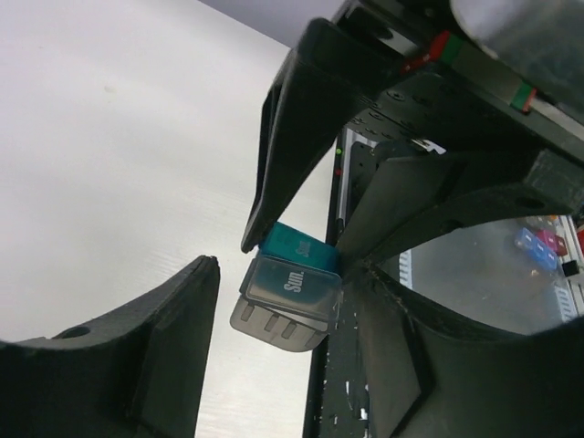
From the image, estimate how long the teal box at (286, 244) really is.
1.5 inches

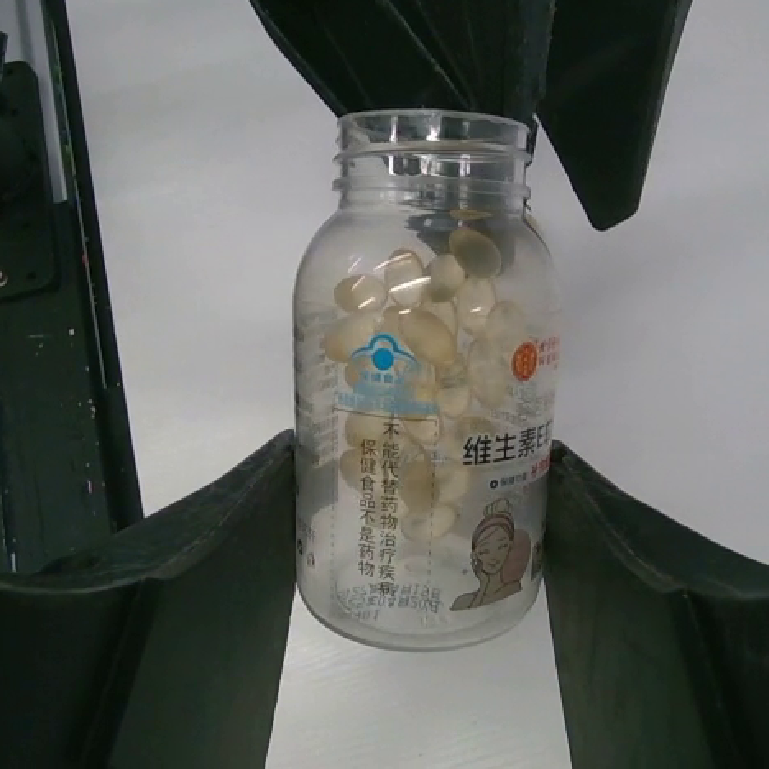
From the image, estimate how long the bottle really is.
3.6 inches

